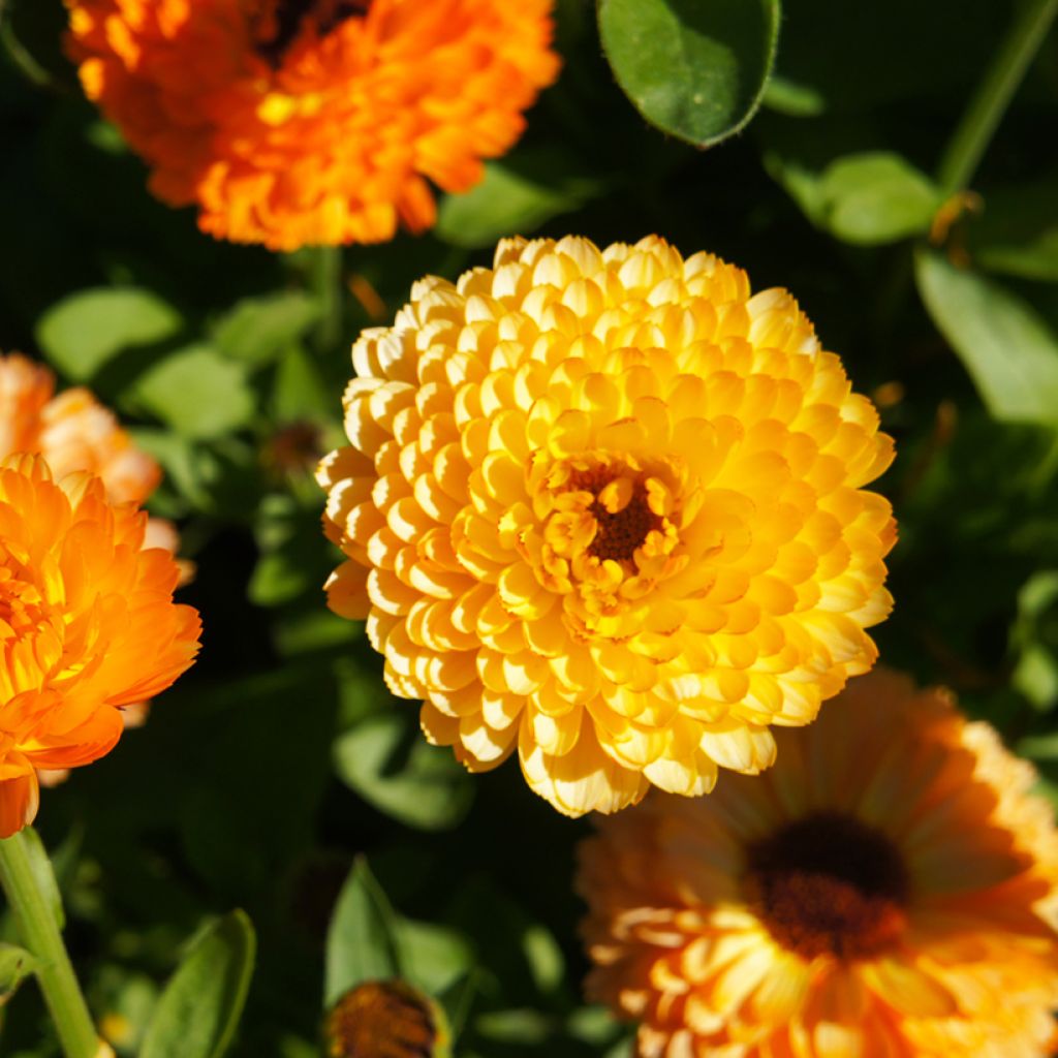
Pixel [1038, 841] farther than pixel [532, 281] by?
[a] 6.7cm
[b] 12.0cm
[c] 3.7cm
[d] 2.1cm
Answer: [c] 3.7cm
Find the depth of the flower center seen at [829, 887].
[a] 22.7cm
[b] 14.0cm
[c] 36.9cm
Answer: [a] 22.7cm
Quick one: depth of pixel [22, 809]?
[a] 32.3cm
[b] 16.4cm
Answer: [b] 16.4cm
